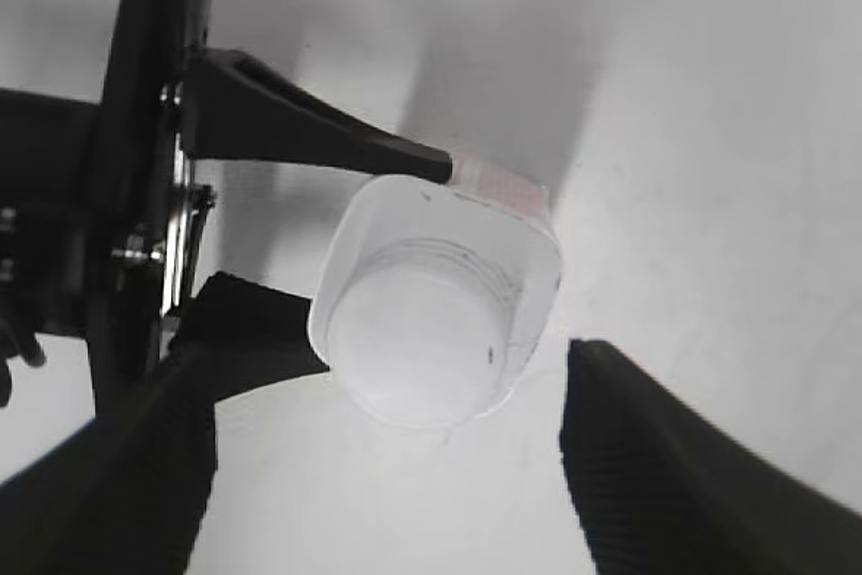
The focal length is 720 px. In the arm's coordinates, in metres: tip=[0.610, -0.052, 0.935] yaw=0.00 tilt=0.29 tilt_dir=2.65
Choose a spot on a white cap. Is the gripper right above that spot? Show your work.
White cap: pixel (433, 300)
Where the gripper would land: (426, 323)
Gap right in the picture ≈ 0.001 m
Gap up in the picture ≈ 0.005 m
Picture right, in the arm's axes = (cos(yaw), sin(yaw)) = (cos(0.00), sin(0.00)) = (1.000, 0.000)
Picture up, in the arm's axes = (-sin(yaw), cos(yaw)) = (0.000, 1.000)
Move = gap right · picture right + gap up · picture up = 0.001 · (1.000, 0.000) + 0.005 · (0.000, 1.000) = (0.001, 0.005) m
Target = tip + move = (0.610, -0.052) + (0.001, 0.005) = (0.611, -0.047) m
Length of the move = √(0.001² + 0.005²) = 0.005 m
Lined up (within 0.02 m)? 0.005 < 0.02, so yes
